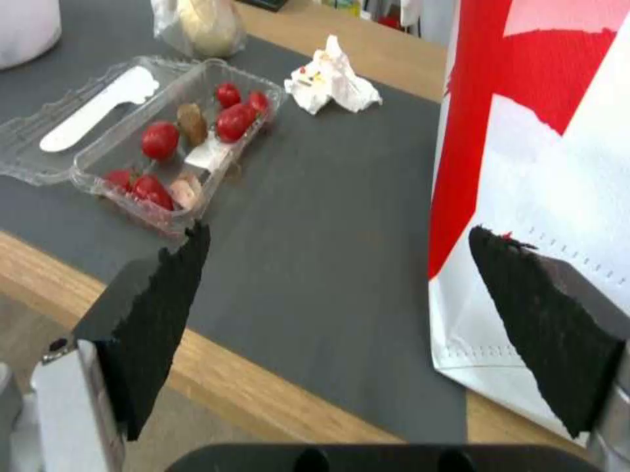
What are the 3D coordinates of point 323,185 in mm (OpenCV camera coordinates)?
(7, -39, 323)

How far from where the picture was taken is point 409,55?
1.988ft

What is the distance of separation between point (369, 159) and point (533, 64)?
22.3 cm

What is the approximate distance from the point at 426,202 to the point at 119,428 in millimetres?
314

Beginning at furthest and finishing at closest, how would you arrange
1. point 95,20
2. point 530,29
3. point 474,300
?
point 95,20 > point 474,300 > point 530,29

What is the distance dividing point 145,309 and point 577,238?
0.181 metres

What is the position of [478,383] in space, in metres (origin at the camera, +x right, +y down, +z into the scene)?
(0.103, 0.071, 0.202)

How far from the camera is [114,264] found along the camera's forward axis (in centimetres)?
23.0

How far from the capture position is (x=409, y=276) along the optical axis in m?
0.270

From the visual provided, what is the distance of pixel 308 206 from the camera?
0.987 feet

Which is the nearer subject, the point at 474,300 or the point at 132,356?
the point at 132,356

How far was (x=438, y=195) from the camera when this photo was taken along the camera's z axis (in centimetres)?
23.0

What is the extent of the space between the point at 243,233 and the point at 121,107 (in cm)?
19.4

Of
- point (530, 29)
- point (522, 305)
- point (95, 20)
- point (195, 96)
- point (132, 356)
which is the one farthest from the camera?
point (95, 20)

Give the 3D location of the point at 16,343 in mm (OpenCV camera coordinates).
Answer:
(-863, 232, 902)

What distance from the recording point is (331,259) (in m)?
0.268

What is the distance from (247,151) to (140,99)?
123 millimetres

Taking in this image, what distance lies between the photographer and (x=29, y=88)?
33.5 cm

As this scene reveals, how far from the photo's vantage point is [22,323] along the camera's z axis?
3.085 feet

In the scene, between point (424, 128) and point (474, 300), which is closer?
point (474, 300)

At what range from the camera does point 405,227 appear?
12.08 inches

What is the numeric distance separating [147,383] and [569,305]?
0.111 metres

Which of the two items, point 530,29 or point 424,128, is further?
point 424,128
